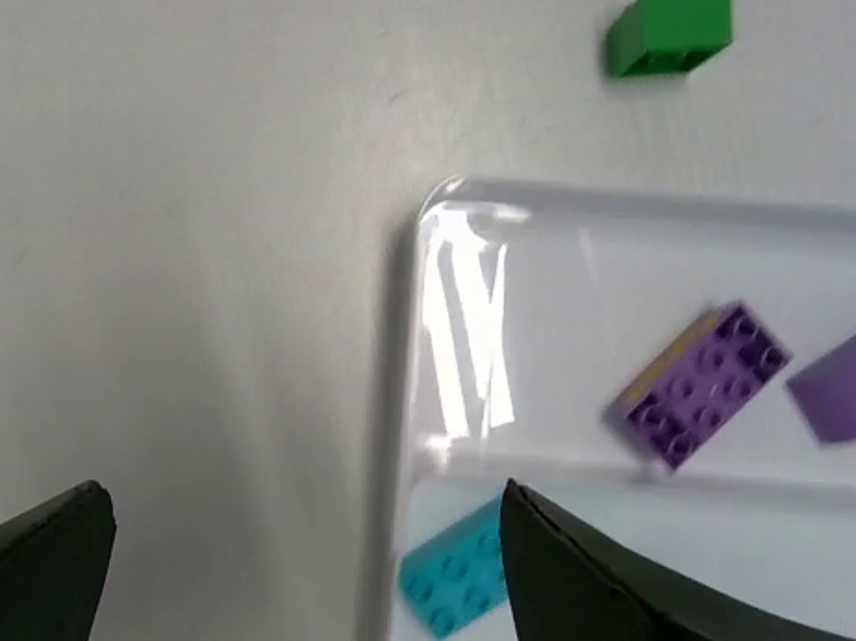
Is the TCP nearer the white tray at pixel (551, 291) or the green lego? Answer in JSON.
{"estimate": "white tray"}
